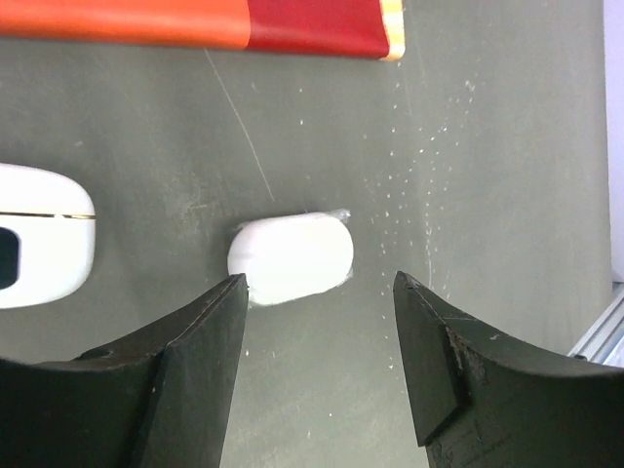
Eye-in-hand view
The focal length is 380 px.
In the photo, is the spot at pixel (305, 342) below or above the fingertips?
below
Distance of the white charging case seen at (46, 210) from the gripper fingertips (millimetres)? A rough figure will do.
95
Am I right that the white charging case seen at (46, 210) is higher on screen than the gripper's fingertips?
yes
